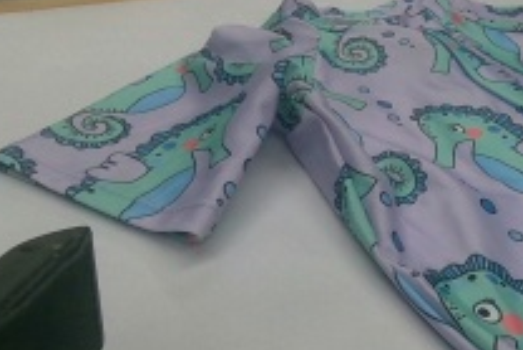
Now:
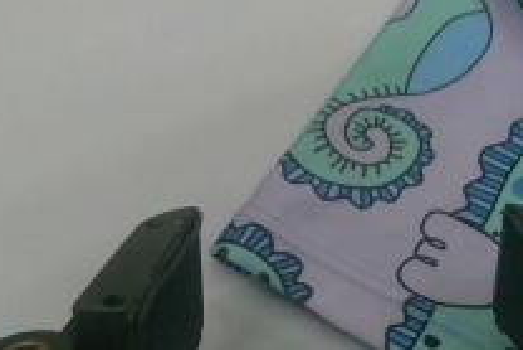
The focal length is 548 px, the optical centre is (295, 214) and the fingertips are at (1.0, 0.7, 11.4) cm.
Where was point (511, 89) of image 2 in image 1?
[179, 113]
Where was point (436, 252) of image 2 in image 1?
[111, 166]
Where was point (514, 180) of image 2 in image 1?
[164, 144]
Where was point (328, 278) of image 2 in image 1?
[47, 170]
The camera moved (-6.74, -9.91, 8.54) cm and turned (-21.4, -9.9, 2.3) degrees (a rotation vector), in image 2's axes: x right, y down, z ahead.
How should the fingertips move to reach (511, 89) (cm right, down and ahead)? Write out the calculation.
In image 1: (179, 113)
Lens distortion: small
Without the rotation = (179, 113) rotated by (21.4, 9.9, -2.3) degrees = (257, -117)
Disparity in x = 257 − 511 = -254 px
Pixels from centre = 257 − 295 = -38 px
Depth = (focal length × move right − pixels from centre × move ahead) ÷ disparity = (548 × (-6.74) − (-38) × 8.54) ÷ (-254) = (-3693.52 − (-324.52)) ÷ (-254) = -3369 ÷ (-254) = 13.3 cm
Right of the camera = (x − centre x) × depth ÷ focal length = (511 − 295) × 13.3 ÷ 548 = 5.2 cm
Down from the camera = (y − centre y) × depth ÷ focal length = (89 − 214) × 13.3 ÷ 548 = -3.0 cm
Offset = (right, down, depth) − fingertips = (5.2, -3.0, 13.3) − (1.0, 0.7, 11.4) = (4.2, -3.7, 1.9) cm
Between the fingers? no
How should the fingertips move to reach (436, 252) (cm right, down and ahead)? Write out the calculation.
In image 1: (111, 166)
Lens distortion: small
Without the rotation = (111, 166) rotated by (21.4, 9.9, -2.3) degrees = (193, -45)
Disparity in y = -45 − 252 = -297 px
Pixels from centre = -45 − 214 = -259 px
Depth = (focal length × move down − pixels from centre × move ahead) ÷ disparity = (548 × (-9.91) − (-259) × 8.54) ÷ (-297) = (-5430.68 − (-2211.86)) ÷ (-297) = -3218.82 ÷ (-297) = 10.8 cm
Right of the camera = (x − centre x) × depth ÷ focal length = (436 − 295) × 10.8 ÷ 548 = 2.8 cm
Down from the camera = (y − centre y) × depth ÷ focal length = (252 − 214) × 10.8 ÷ 548 = 0.7 cm
Offset = (right, down, depth) − fingertips = (2.8, 0.7, 10.8) − (1.0, 0.7, 11.4) = (1.8, 0.0, -0.6) cm
Between the fingers? yes
